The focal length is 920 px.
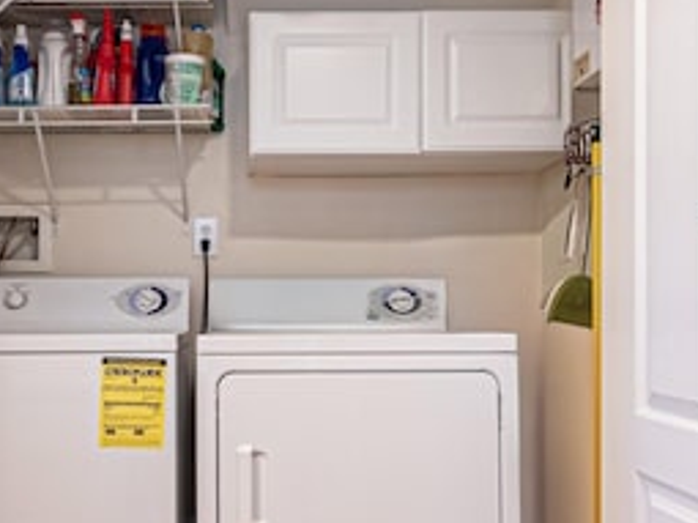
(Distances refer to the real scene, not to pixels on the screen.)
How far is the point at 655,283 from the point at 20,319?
54.1 inches

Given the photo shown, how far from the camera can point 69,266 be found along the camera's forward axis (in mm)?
2236

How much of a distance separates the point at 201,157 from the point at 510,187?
78 cm

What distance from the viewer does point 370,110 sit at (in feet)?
6.87

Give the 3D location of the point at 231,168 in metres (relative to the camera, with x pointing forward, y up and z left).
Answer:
(2.31, 0.23, 0.30)

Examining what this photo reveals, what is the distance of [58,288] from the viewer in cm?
212

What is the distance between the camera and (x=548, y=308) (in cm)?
212

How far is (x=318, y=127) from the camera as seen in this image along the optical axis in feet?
6.83

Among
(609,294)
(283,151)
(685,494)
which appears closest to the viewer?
(685,494)

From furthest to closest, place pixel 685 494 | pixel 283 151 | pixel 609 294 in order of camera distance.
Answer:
pixel 283 151 > pixel 609 294 > pixel 685 494

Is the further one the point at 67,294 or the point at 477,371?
the point at 67,294

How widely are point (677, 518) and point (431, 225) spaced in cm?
114

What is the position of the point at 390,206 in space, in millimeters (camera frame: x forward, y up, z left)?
(2365, 136, -96)

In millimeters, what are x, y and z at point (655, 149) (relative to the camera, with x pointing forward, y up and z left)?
(1441, 164, -446)

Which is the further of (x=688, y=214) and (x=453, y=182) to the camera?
(x=453, y=182)

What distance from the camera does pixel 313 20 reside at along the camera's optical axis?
82.3 inches

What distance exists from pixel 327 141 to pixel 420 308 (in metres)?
0.49

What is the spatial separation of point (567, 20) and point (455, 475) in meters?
1.04

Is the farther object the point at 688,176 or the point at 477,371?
the point at 477,371

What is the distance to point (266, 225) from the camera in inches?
91.6

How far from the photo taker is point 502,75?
2.11 meters

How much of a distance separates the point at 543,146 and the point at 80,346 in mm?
1095

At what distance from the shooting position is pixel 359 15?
6.87 feet
